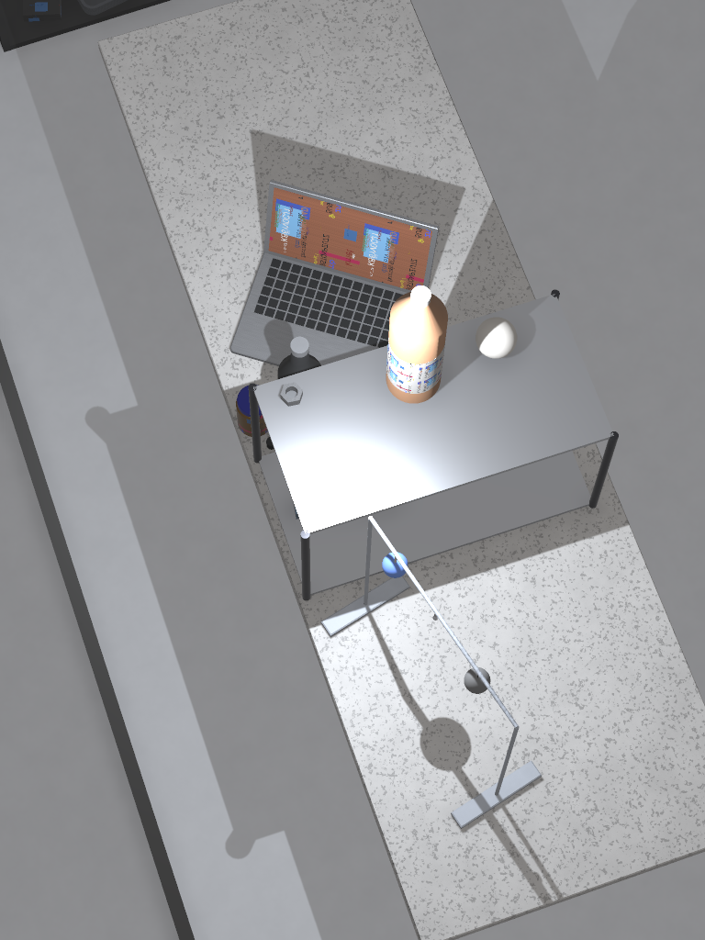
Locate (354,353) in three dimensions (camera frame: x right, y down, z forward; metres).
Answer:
(0.004, -0.204, 4.070)

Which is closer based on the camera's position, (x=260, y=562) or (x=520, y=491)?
(x=520, y=491)

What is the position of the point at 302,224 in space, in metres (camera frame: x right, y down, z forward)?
(-0.087, -0.429, 4.050)

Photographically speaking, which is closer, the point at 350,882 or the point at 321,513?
the point at 321,513

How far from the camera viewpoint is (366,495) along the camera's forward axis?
3.650 m

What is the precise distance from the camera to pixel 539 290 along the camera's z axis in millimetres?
5021

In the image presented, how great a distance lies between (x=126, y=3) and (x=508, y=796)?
2292 mm

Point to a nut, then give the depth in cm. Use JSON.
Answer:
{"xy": [291, 387], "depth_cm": 370.3}

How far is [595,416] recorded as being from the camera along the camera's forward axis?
3.704 m

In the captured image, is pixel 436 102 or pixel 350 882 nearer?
pixel 436 102

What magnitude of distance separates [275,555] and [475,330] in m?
1.170

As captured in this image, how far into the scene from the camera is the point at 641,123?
5174 millimetres

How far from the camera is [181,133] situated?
4238mm

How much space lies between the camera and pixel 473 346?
3746 millimetres

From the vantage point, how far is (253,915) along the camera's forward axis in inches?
178.13

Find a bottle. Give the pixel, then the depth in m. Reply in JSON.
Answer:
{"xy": [416, 345], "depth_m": 3.499}

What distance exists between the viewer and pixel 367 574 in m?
3.750

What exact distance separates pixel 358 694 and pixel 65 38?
203.6cm

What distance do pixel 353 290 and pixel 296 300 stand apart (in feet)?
0.343
